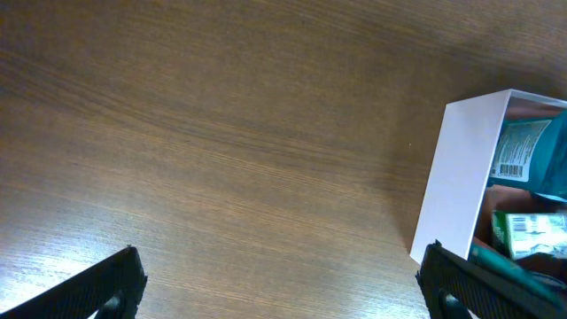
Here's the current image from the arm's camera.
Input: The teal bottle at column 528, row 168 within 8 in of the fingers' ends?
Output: No.
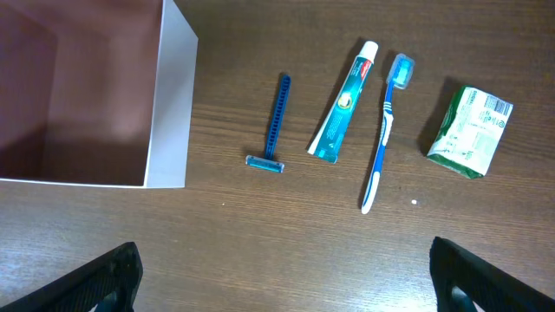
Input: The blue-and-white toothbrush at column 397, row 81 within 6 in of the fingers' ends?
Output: No.
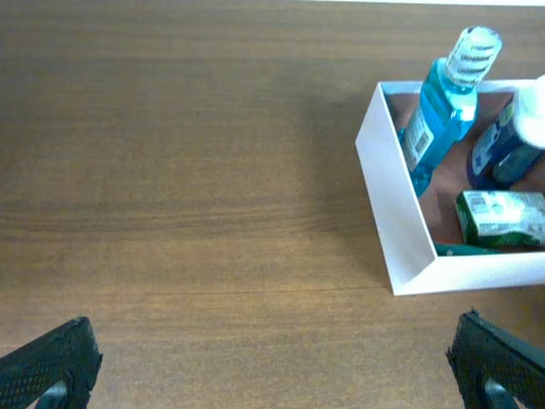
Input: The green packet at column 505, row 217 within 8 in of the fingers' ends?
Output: No.
